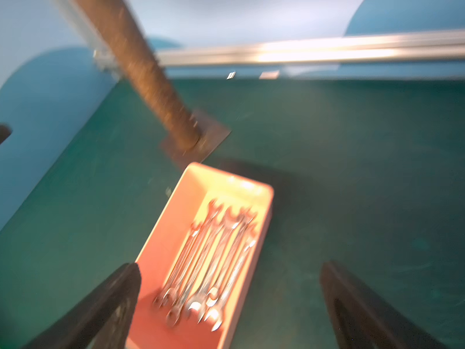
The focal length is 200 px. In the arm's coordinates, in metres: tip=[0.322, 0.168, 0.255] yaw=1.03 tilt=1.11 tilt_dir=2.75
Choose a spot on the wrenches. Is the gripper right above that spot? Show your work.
Wrenches: at (213, 263)
Spot straight below the gripper: (274, 311)
Error right in the image ≈ -0.095 m
Error up in the image ≈ 0.065 m
Image right, in the arm's axes = (cos(yaw), sin(yaw)) = (cos(1.03), sin(1.03)) = (0.515, 0.857)
Image up, in the arm's axes = (-sin(yaw), cos(yaw)) = (-0.857, 0.515)
Move = error right · image right + error up · image up = -0.095 · (0.515, 0.857) + 0.065 · (-0.857, 0.515) = (-0.105, -0.048) m
Target = tip + move = (0.322, 0.168) + (-0.105, -0.048) = (0.217, 0.120) m
Length of the move = √((-0.105)² + (-0.048)²) = 0.115 m
Lined up (within 0.02 m)? 0.115 ≥ 0.02, so no
